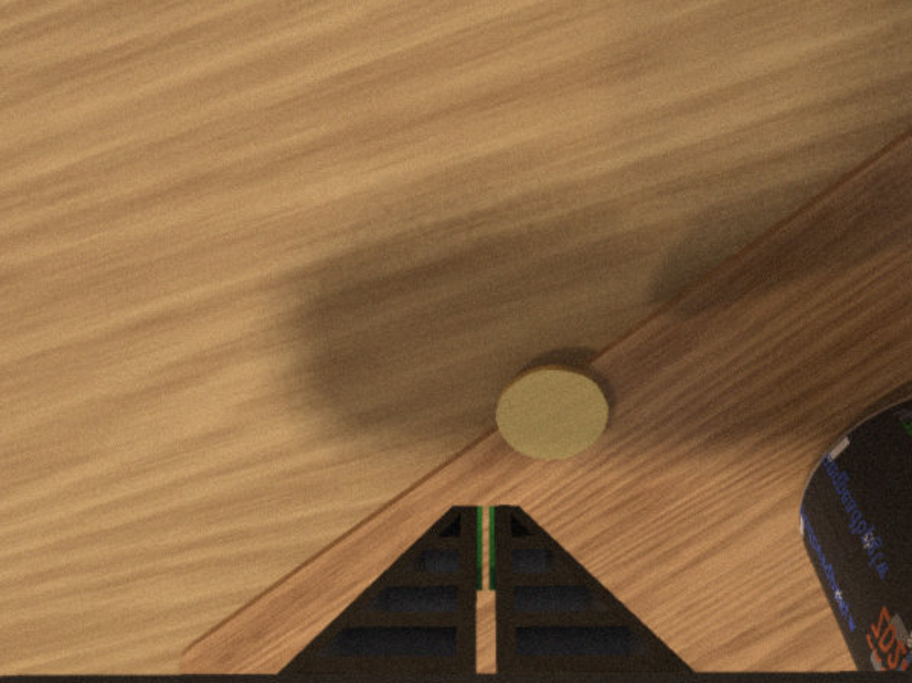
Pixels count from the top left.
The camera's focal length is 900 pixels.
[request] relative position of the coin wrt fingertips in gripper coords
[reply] 1.5 centimeters to the right, then 0.0 centimeters up, then 3.4 centimeters forward
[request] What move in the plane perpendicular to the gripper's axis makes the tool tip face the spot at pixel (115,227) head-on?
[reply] 7.5 centimeters to the left, then 4.4 centimeters up
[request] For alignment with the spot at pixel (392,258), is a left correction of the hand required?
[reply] yes
